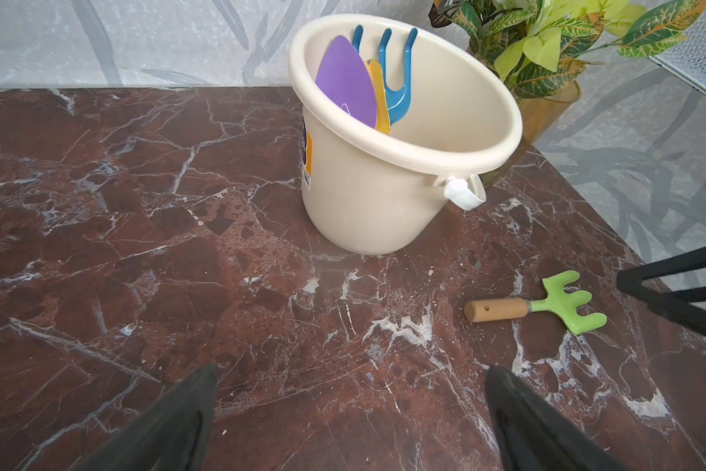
Is nudging the wooden handle to the right in the camera frame the way to close the gap between it and the gripper?
no

If the gripper moves right in the camera's view, relative to the wooden handle is it heading away from it or toward it?
toward it

